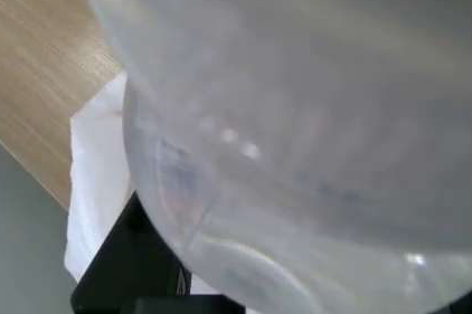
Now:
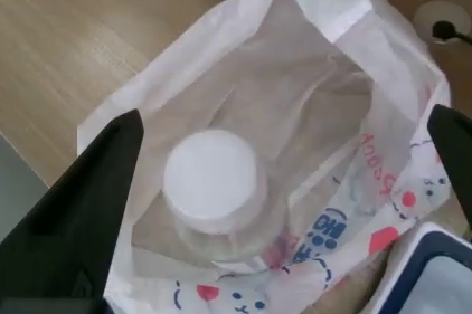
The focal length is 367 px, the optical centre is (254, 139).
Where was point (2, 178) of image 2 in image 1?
[7, 192]
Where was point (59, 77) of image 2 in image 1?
[58, 79]
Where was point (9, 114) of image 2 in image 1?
[7, 120]
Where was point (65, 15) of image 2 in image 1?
[60, 14]
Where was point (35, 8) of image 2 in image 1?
[29, 9]
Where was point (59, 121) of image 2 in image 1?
[60, 124]
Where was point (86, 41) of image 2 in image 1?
[84, 40]
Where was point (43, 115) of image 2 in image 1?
[42, 119]
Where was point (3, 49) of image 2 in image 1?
out of view
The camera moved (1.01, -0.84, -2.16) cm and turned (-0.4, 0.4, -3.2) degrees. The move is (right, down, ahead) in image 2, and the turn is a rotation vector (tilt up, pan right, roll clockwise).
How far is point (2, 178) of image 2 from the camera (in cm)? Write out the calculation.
Match in image 1: (7, 192)
Lens distortion: small
Corrected for the turn = (7, 192) rotated by (0.4, -0.4, 3.2) degrees = (1, 176)
Disparity in y = 176 - 178 = -2 px, too small to triangulate
Estimated depth: about 108.0 cm
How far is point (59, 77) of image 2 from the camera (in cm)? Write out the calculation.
Match in image 1: (58, 79)
Lens distortion: small
Corrected for the turn = (58, 79) rotated by (0.4, -0.4, 3.2) degrees = (58, 65)
Disparity in y = 65 - 77 = -12 px
Pixels from centre = 65 - 139 = -74 px
Depth = (focal length * move down - pixels from centre * move ahead) / disparity = (367 * (-0.84) - (-74) * (-2.16)) / (-12) = (-308.28 - 159.84) / (-12) = -468.12 / (-12) = 39.0 cm
